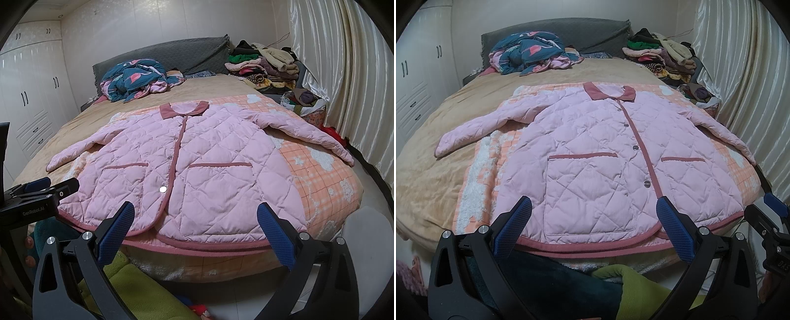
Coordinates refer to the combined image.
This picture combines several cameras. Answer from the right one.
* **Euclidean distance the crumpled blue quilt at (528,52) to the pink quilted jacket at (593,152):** 1223 mm
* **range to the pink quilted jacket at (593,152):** 324 mm
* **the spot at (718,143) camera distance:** 430 mm
